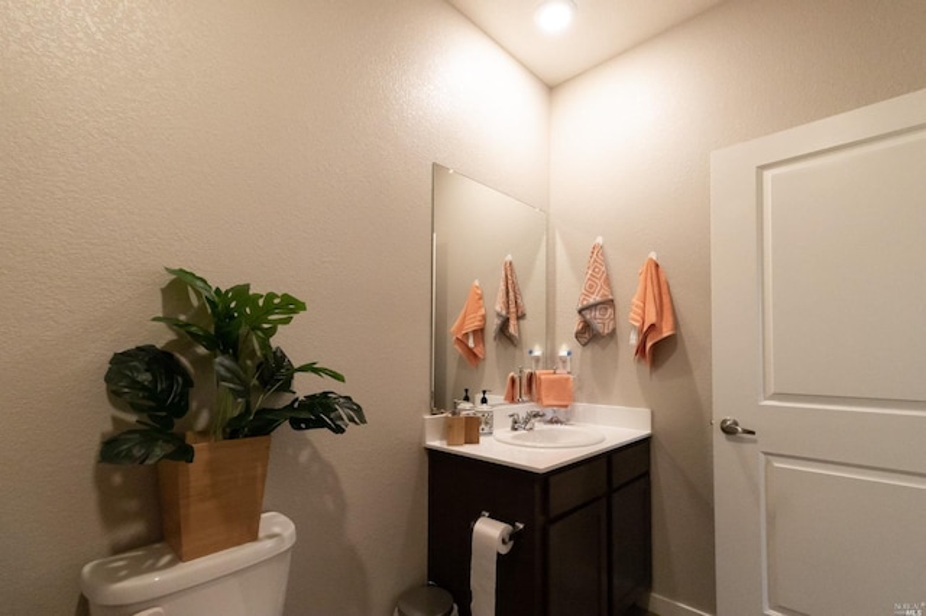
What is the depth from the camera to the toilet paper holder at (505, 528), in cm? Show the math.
Opposite edges: (479, 516), (523, 531)
Physical size parallel to the image plane ≈ 15.1 cm
Apparent size = √((523 - 479)² + (531 - 516)²) = 46 px
Focal length ≈ 430 px
Distance = focal length · physical size / apparent size = 430 · 15.1 / 46 = 141.2 cm
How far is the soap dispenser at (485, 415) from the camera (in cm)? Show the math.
Opposite edges: (482, 389), (489, 434)
Physical size parallel to the image plane ≈ 20.0 cm
Apparent size = √((489 - 482)² + (434 - 389)²) = 46 px
Distance = focal length · physical size / apparent size = 430 · 20.0 / 46 = 187.0 cm
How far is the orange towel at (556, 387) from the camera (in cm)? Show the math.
Opposite edges: (534, 389), (574, 389)
Physical size parallel to the image plane ≈ 19.5 cm
Apparent size = 574 - 534 = 40 px
Distance = focal length · physical size / apparent size = 430 · 19.5 / 40 = 209.6 cm
